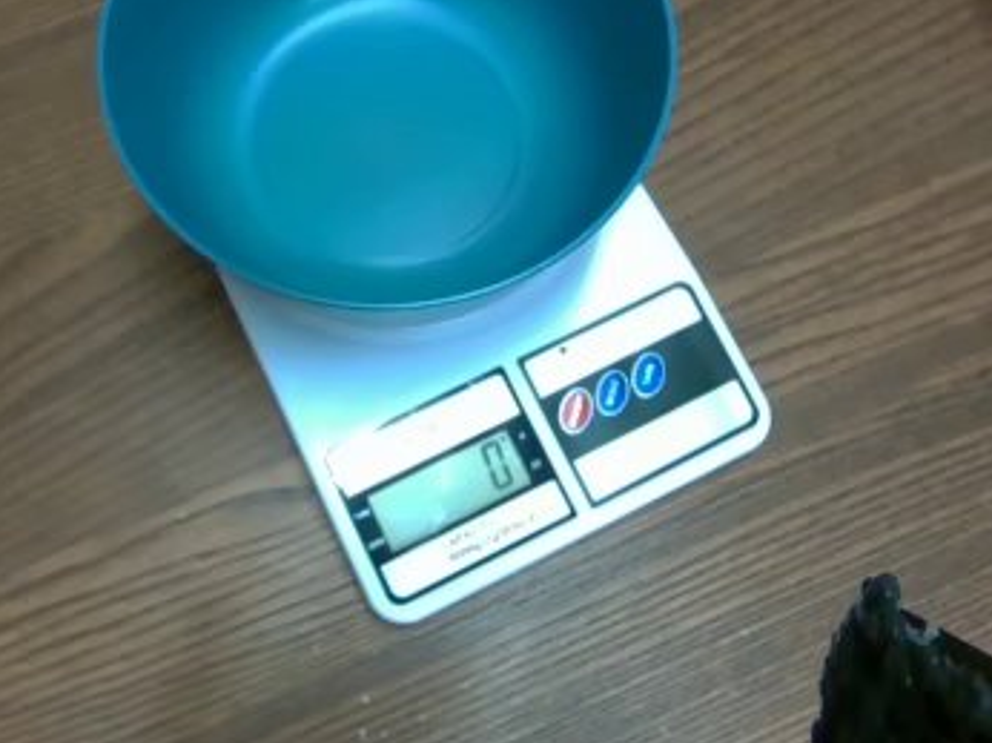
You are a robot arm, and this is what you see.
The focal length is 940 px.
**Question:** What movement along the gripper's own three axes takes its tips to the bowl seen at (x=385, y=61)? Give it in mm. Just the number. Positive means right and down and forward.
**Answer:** (-5, -6, 273)

